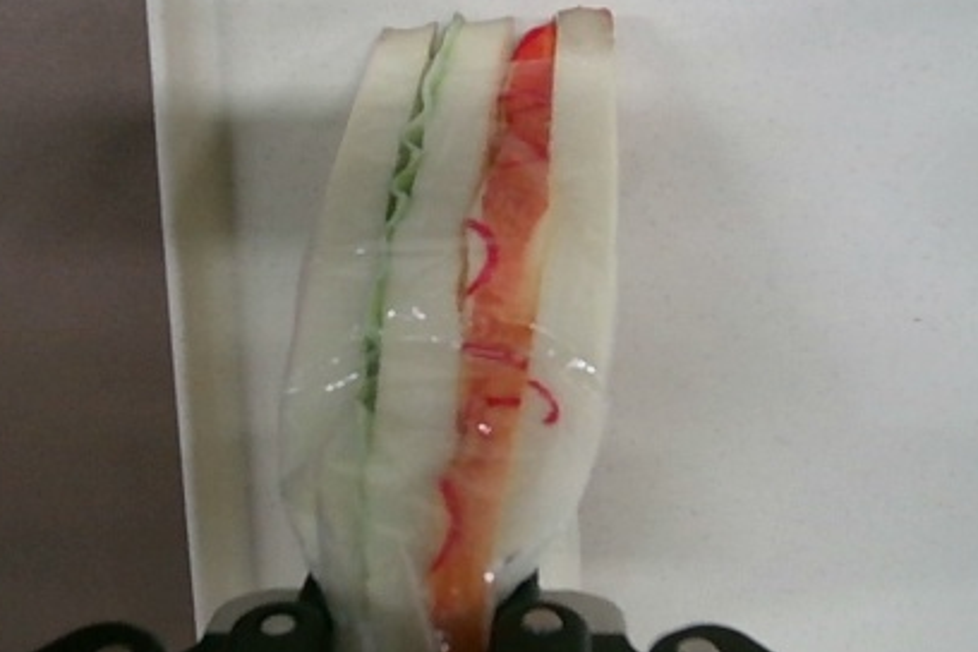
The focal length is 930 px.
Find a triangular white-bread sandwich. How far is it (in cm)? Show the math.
Pixel: (454, 358)
Edge pixels: (286, 392), (606, 423)
Size in pixels = sqrt((606 - 286)^2 + (423 - 392)^2) = 321 px
Actual size ≈ 4.9 cm
Distance = focal length * actual size / size in pixels = 930 * 4.9 / 321 = 14.2 cm
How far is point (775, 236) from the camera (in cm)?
20.3
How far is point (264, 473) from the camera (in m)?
0.218
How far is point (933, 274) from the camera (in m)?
0.203
